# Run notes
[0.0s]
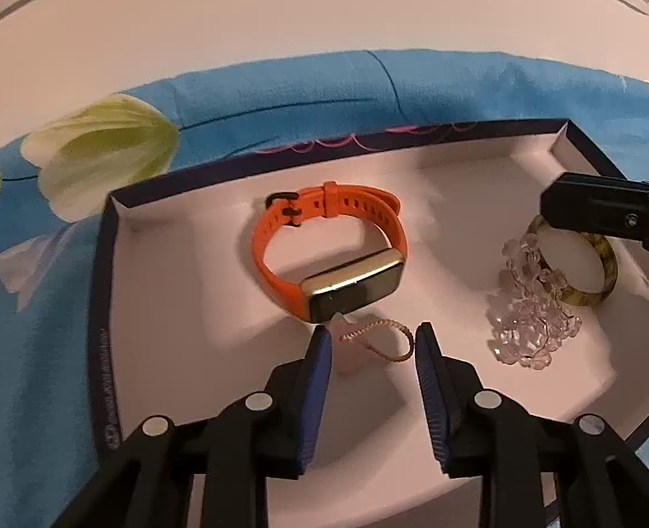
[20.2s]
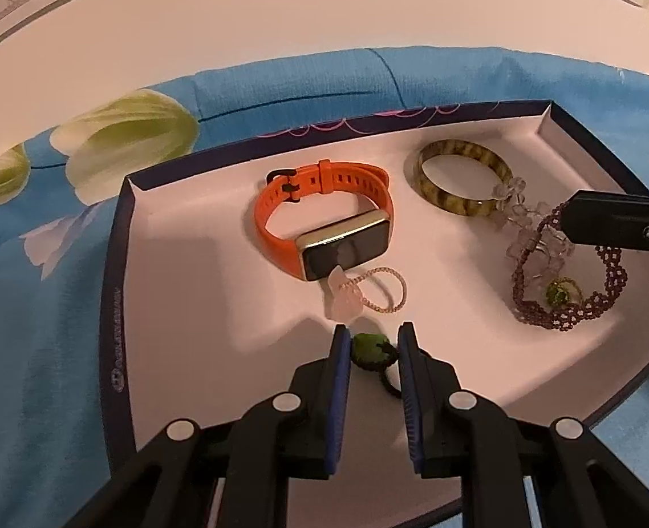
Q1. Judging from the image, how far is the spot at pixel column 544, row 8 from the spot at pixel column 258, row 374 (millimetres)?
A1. About 362 mm, straight-line.

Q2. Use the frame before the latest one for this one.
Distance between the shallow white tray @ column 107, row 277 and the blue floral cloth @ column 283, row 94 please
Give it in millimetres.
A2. My estimate is 149 mm.

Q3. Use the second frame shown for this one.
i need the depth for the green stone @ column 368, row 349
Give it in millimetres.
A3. Around 130 mm.

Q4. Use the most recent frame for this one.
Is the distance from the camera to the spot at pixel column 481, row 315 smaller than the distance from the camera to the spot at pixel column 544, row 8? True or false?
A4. true

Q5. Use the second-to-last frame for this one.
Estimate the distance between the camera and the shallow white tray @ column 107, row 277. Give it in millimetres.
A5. Close to 135 mm.

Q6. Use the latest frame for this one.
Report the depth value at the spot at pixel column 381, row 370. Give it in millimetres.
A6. Roughly 129 mm.

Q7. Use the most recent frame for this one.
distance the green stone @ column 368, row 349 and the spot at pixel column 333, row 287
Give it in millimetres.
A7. Straight line: 31 mm.

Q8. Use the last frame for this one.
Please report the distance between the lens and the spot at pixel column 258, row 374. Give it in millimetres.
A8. It's about 133 mm away.

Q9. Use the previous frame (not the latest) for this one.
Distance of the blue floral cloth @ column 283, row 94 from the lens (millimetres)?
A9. Close to 203 mm.

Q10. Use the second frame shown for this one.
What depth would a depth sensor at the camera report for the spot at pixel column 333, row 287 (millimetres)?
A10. Close to 148 mm.

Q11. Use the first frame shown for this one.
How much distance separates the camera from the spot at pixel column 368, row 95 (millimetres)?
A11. It's roughly 213 mm from the lens.

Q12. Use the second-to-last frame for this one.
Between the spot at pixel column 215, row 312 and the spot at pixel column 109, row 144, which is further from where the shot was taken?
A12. The spot at pixel column 109, row 144.

